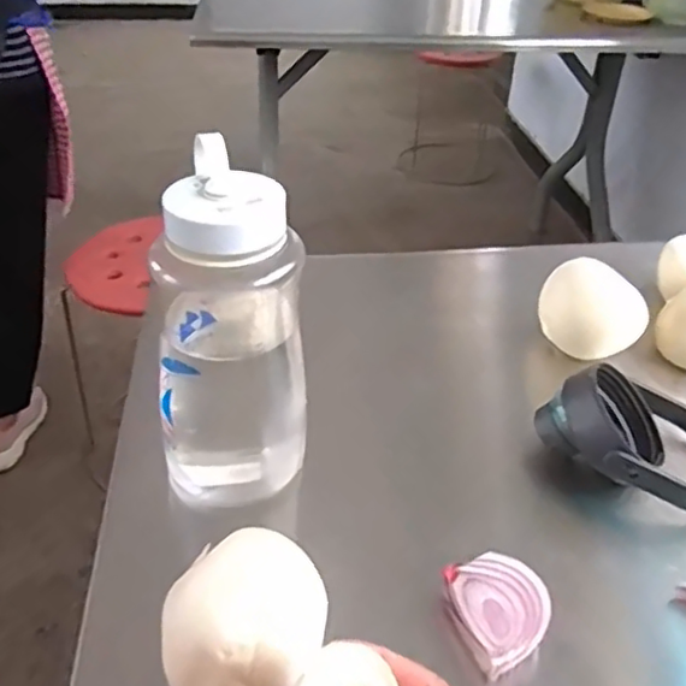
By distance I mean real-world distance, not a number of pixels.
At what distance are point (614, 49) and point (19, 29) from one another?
4.258 feet

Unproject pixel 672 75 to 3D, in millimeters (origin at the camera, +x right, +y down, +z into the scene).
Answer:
(779, -633, 1658)

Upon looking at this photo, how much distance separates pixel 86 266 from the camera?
4.157 feet

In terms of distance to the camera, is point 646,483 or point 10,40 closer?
point 646,483

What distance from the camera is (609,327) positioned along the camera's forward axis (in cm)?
58.1

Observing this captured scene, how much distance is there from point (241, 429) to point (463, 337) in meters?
0.36

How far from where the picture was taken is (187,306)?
477 mm

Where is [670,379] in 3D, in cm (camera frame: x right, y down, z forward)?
(27.0, 2.9, 60.5)

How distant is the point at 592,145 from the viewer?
1929mm

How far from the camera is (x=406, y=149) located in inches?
113.36

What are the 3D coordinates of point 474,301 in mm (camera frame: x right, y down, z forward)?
(143, -47, 793)

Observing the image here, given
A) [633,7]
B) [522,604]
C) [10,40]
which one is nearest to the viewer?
[522,604]

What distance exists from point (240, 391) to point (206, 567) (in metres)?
0.14

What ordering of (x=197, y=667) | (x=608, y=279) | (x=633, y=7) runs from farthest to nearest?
(x=633, y=7), (x=608, y=279), (x=197, y=667)

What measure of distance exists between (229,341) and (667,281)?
0.40 metres

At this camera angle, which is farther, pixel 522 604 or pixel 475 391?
pixel 475 391

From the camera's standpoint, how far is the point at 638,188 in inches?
76.33

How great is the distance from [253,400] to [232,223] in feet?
0.48

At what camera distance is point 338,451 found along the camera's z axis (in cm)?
77.2

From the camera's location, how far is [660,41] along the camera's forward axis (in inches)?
62.86

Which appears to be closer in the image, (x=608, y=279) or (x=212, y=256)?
(x=212, y=256)

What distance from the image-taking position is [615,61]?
171.6 centimetres

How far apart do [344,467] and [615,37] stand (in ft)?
4.47
